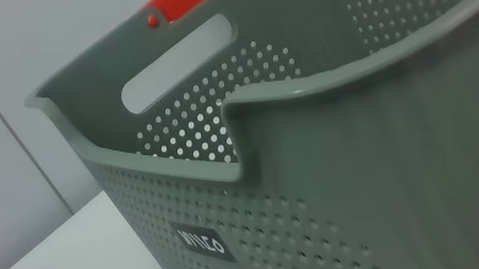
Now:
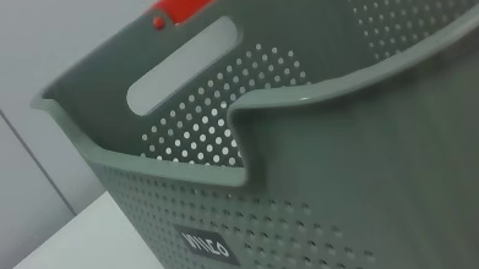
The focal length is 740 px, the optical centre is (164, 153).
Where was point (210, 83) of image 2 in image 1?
[205, 81]
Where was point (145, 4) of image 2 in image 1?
[139, 3]
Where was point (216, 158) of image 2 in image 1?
[211, 156]
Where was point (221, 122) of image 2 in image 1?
[216, 120]
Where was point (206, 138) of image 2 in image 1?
[201, 136]
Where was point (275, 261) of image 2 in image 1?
[270, 256]
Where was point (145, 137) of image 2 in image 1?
[140, 135]
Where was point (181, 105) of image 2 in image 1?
[176, 103]
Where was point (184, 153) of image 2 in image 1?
[179, 151]
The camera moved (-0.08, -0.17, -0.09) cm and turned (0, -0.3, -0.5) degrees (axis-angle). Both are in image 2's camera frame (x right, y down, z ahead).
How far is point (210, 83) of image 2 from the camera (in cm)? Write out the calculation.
In image 1: (205, 81)
Lens distortion: small
Without the rotation = (205, 81) rotated by (0, 0.3, 0.5) degrees = (210, 81)
Shift in y = 81 - 83 = -2 px, too small to triangulate
Depth by eye ≈ 57.8 cm
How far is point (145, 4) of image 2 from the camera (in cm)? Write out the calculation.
In image 1: (139, 3)
Lens distortion: small
Without the rotation = (139, 3) rotated by (0, 0.3, 0.5) degrees = (144, 3)
Shift in x = 144 - 145 = -1 px, too small to triangulate
Depth by eye ≈ 93.8 cm
